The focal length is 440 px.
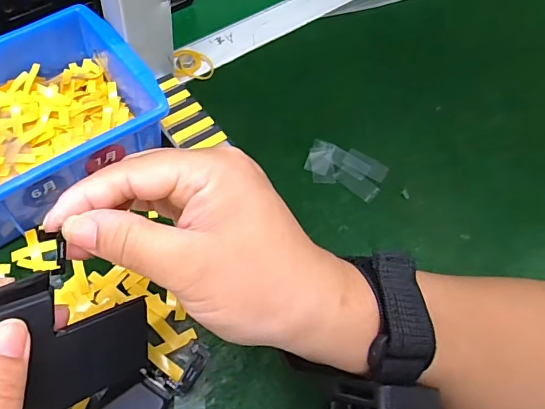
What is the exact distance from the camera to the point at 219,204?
162 millimetres

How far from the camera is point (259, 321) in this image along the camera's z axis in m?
0.17

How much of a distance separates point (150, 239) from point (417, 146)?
0.882 ft

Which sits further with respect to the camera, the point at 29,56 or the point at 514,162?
the point at 514,162

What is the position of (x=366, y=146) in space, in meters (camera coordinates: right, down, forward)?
(0.072, -0.049, 0.358)

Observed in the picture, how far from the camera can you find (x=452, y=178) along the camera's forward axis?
0.36 meters

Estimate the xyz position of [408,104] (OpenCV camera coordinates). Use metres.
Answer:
(0.112, -0.088, 0.384)

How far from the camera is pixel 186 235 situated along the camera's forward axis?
159 mm

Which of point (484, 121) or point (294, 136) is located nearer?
point (294, 136)

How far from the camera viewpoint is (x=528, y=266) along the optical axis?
32.6 centimetres

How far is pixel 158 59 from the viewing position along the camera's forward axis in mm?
326

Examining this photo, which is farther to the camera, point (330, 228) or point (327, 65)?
point (327, 65)

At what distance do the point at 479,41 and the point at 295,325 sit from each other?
0.37 metres

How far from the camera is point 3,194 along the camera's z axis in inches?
9.15

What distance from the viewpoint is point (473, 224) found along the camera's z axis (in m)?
0.34

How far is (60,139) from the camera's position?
29.4 cm

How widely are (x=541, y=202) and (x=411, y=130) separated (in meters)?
0.10

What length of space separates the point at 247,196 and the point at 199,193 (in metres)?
0.02

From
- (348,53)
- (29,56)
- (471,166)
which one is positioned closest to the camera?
(29,56)

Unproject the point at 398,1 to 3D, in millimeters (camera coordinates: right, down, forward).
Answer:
(132, -218, 465)

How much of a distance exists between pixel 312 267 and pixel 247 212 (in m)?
0.03

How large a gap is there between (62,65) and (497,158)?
1.198 ft

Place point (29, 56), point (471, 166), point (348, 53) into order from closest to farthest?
point (29, 56) < point (471, 166) < point (348, 53)
